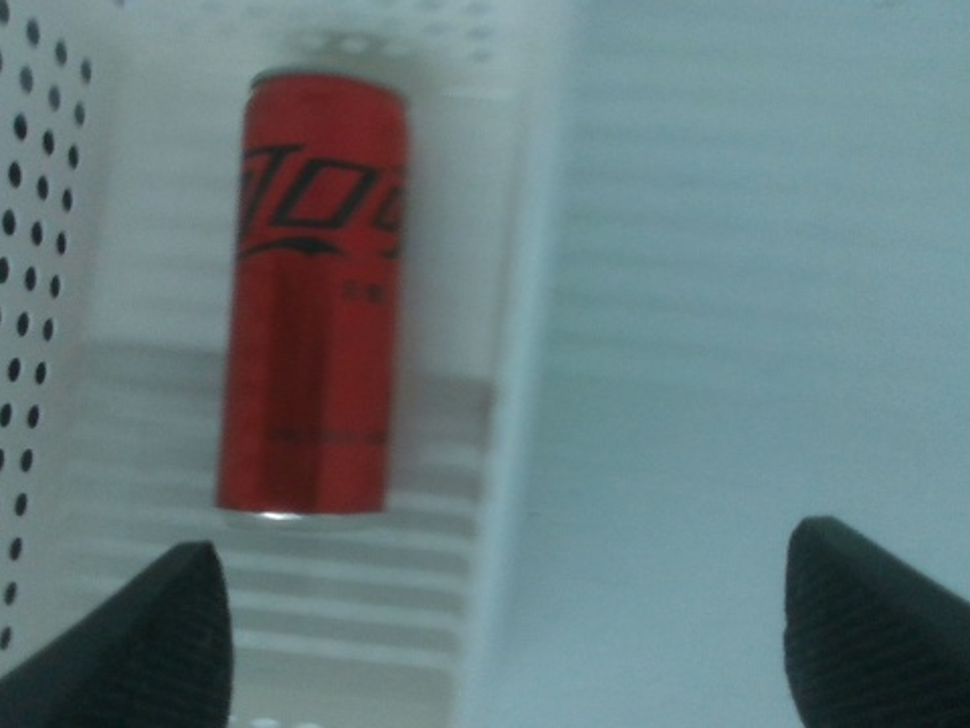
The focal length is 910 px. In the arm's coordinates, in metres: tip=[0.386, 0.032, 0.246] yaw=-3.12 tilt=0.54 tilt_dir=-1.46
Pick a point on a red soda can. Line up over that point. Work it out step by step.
Red soda can: pixel (314, 304)
Where the gripper would land: (545, 535)
Gap right in the image ~ -0.067 m
Gap up in the image ~ 0.074 m
Image right, in the arm's axes = (cos(yaw), sin(yaw)) = (cos(-3.12), sin(-3.12)) = (-1.000, -0.022)
Image up, in the arm's axes = (-sin(yaw), cos(yaw)) = (0.022, -1.000)
Move = gap right * image right + gap up * image up = -0.067 * (-1.000, -0.022) + 0.074 * (0.022, -1.000) = (0.069, -0.073) m
Target = tip + move = (0.386, 0.032) + (0.069, -0.073) = (0.455, -0.041) m
Length of the move = sqrt(0.069**2 + (-0.073)**2) = 0.100 m
Lined up before moving (within 0.02 m)? 0.100 >= 0.02, so no
